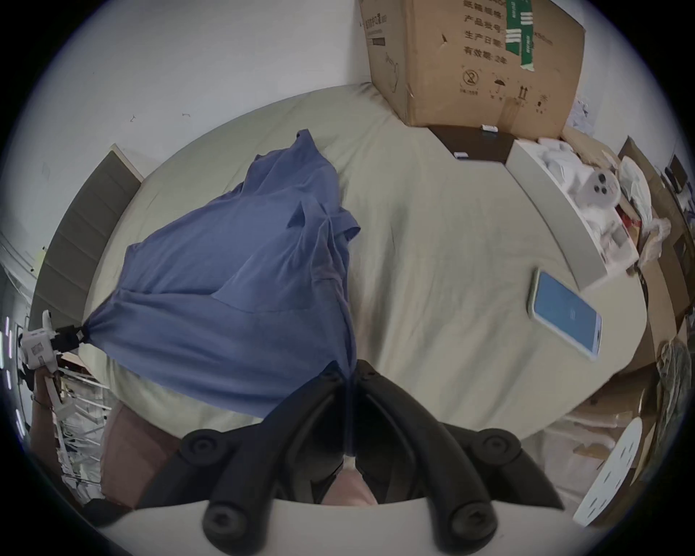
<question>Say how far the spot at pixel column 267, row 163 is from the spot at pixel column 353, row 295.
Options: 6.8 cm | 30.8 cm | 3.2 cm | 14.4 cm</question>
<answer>30.8 cm</answer>
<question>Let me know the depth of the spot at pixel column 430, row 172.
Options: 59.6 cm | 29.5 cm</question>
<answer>29.5 cm</answer>
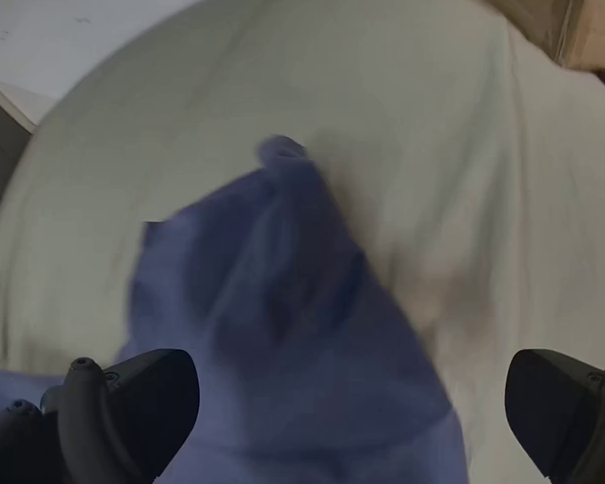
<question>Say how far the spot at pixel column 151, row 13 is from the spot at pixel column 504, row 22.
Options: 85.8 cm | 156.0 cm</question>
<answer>85.8 cm</answer>
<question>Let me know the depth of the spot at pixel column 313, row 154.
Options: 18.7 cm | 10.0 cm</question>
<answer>18.7 cm</answer>
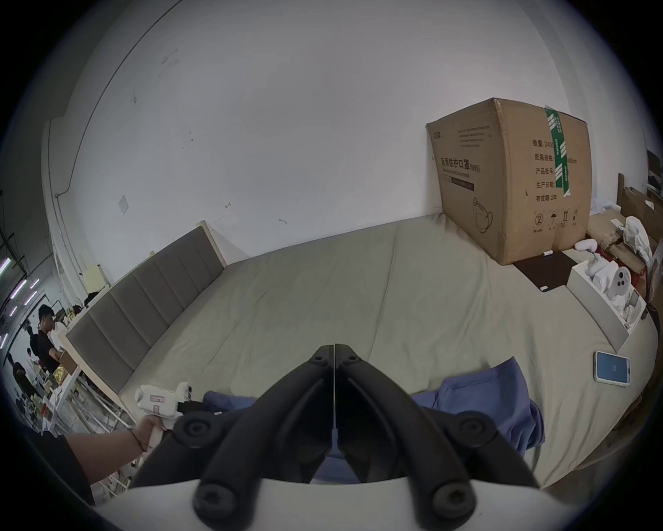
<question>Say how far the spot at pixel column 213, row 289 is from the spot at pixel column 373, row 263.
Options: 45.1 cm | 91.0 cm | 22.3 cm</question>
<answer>91.0 cm</answer>
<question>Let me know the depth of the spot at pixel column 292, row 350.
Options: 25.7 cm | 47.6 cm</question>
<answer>47.6 cm</answer>
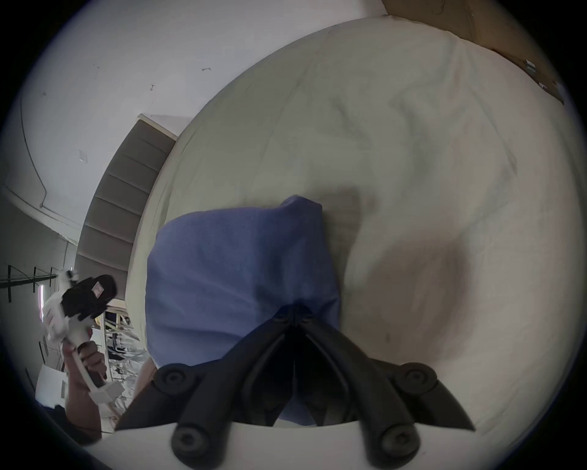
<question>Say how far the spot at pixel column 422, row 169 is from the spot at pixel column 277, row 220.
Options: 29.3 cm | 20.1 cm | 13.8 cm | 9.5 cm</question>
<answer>9.5 cm</answer>
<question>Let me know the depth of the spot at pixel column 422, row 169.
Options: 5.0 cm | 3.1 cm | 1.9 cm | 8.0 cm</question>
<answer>8.0 cm</answer>
